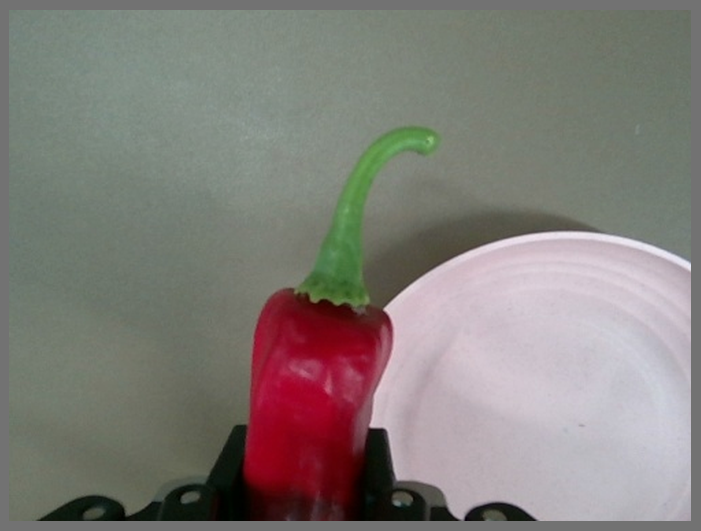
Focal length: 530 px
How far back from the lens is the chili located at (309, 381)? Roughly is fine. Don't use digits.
eleven centimetres

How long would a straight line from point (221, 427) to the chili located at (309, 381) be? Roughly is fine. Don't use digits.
sixteen centimetres

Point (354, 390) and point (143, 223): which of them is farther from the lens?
point (143, 223)

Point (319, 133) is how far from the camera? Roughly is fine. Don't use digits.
twenty-four centimetres

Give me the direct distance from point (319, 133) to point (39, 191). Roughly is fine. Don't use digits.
thirteen centimetres

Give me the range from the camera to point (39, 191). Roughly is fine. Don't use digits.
twenty-four centimetres

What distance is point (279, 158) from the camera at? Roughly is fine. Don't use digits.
twenty-four centimetres

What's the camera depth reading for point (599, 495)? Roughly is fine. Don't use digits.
twenty-four centimetres

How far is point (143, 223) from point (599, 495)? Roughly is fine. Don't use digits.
twenty-four centimetres

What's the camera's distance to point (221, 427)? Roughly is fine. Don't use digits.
twenty-five centimetres

